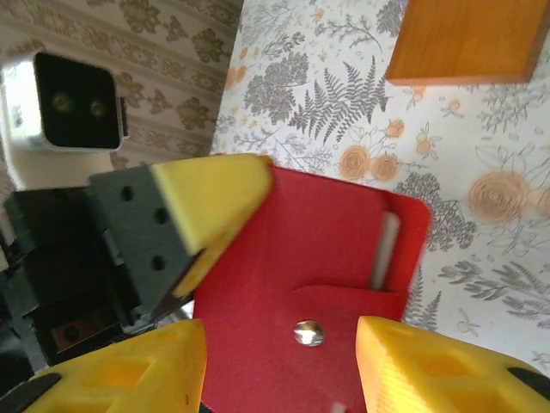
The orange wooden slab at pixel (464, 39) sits 10.8 in from the camera.
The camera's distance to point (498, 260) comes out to 9.8 in.
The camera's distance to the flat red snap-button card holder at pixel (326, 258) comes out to 4.7 in.
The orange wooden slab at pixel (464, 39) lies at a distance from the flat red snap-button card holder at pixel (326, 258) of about 10.2 in.
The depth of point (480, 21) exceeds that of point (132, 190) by 5.7 in.
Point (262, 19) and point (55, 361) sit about 23.0 in from each other.
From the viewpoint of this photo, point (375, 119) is 13.9 in away.
